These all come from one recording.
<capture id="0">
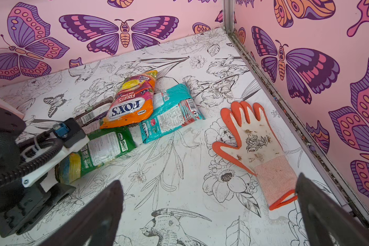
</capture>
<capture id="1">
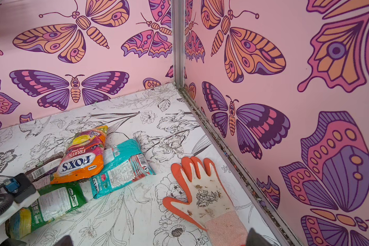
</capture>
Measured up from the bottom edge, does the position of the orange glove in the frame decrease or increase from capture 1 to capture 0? increase
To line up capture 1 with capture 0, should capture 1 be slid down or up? up
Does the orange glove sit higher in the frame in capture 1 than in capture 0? no
